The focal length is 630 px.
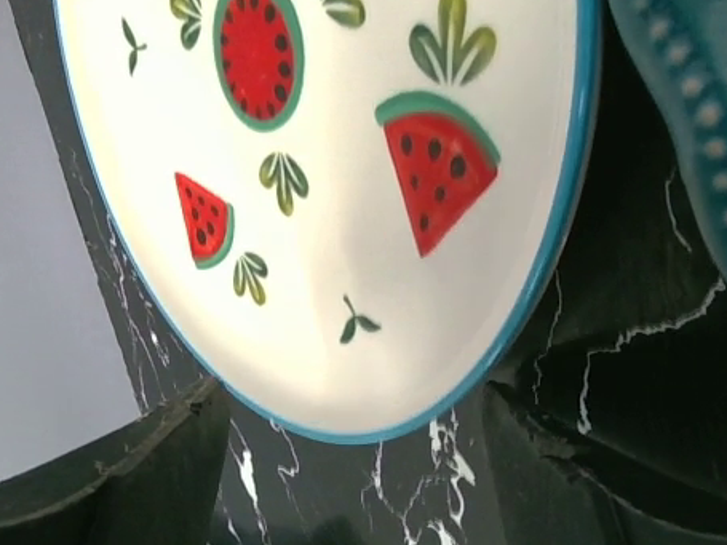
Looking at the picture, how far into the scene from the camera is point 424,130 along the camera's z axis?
0.139m

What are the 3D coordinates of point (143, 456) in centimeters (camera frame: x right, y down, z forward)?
(-3.4, 2.8, 9.4)

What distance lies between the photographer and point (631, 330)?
0.412 feet

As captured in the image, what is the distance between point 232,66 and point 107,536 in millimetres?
142

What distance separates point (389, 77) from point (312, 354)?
0.086 metres

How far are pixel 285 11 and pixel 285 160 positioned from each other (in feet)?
0.127

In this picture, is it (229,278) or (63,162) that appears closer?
(229,278)

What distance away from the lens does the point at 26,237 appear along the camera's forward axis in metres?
0.338

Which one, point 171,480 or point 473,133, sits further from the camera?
point 473,133

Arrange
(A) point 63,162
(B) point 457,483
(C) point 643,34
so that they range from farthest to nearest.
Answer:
1. (A) point 63,162
2. (B) point 457,483
3. (C) point 643,34

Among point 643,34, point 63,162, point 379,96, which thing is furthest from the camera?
point 63,162

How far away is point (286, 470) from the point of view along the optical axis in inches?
9.82

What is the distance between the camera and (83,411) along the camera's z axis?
1.169 feet

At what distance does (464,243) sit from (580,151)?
0.040 metres

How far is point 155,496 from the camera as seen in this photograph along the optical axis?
98 millimetres

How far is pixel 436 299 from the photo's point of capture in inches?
5.75

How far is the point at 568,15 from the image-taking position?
0.098 m

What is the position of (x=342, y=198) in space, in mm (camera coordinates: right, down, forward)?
(-5, -19, 167)

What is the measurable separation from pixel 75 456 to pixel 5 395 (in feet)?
0.927

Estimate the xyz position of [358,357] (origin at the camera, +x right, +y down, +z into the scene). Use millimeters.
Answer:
(-1, 24, 174)

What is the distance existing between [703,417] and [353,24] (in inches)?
4.45

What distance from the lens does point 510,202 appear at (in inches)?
4.80

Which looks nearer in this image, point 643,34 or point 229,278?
point 643,34
